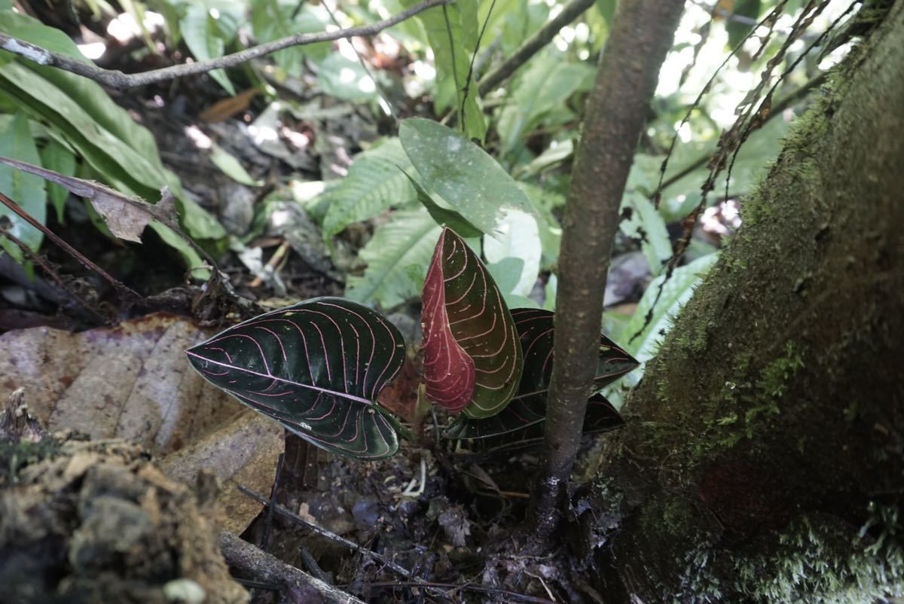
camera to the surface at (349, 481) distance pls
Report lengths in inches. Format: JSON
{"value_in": 18.9}
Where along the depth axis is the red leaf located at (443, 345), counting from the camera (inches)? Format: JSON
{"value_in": 14.6}
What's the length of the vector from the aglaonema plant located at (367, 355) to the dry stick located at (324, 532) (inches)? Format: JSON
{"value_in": 4.7}
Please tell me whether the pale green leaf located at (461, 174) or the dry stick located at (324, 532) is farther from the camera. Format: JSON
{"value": "pale green leaf"}
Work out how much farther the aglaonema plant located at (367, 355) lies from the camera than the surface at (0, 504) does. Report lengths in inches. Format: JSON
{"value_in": 7.8}
